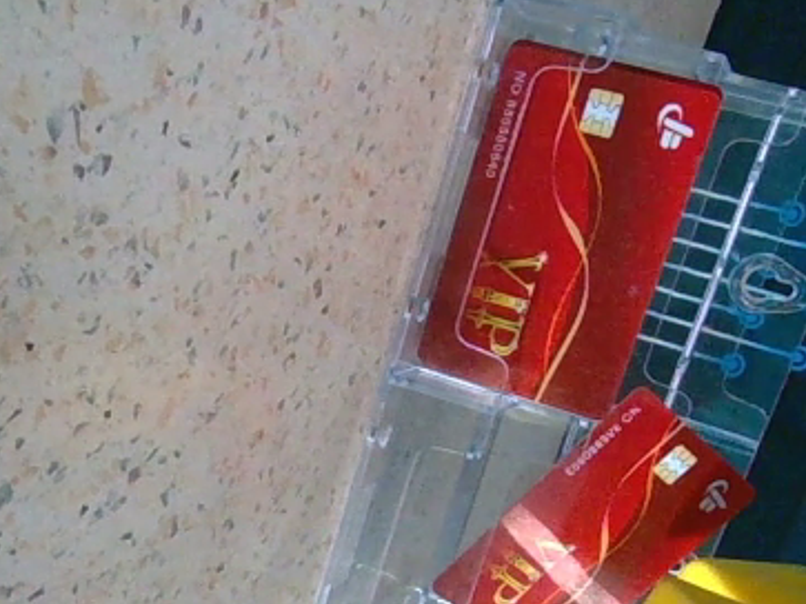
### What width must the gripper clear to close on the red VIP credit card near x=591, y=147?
Best guess: 2.1 in.

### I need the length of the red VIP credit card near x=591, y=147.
Looks like 3.4 in.

